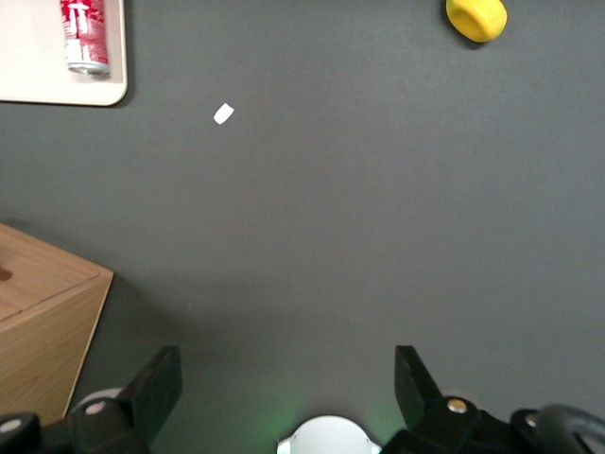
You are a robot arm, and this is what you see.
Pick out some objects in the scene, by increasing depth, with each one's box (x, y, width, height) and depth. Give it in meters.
wooden box: [0, 224, 112, 200], 0.464 m
red soda can: [60, 0, 50, 75], 0.496 m
small white eraser: [214, 103, 20, 22], 0.539 m
white tray: [0, 0, 127, 106], 0.541 m

